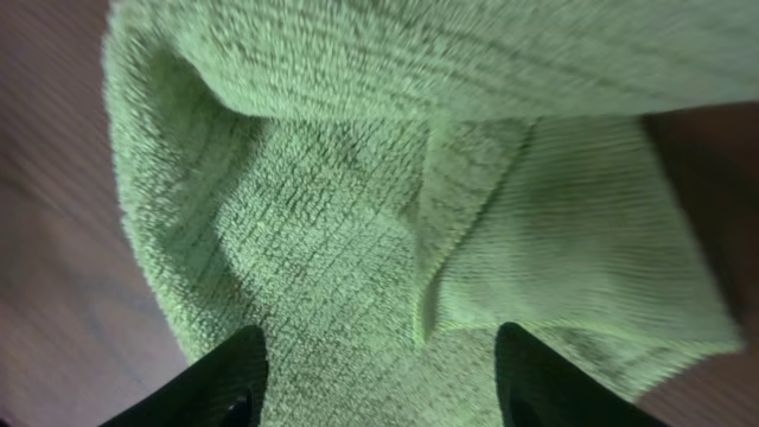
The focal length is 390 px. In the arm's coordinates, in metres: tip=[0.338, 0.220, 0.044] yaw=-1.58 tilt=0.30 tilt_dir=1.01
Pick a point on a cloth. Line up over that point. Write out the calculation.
Cloth: at (394, 190)
Spot straight below the gripper: (408, 278)
Offset right in the image ≈ -0.004 m
Offset up in the image ≈ 0.033 m
Image right, in the arm's axes = (cos(yaw), sin(yaw)) = (cos(-1.58), sin(-1.58)) = (-0.009, -1.000)
Image up, in the arm's axes = (-sin(yaw), cos(yaw)) = (1.000, -0.009)
Move = offset right × image right + offset up × image up = -0.004 × (-0.009, -1.000) + 0.033 × (1.000, -0.009) = (0.033, 0.004) m
Target = tip + move = (0.338, 0.220) + (0.033, 0.004) = (0.371, 0.224) m
Distance to move = √(0.033² + 0.004²) = 0.033 m
Lined up before moving (within 0.02 m)? 0.033 ≥ 0.02, so no
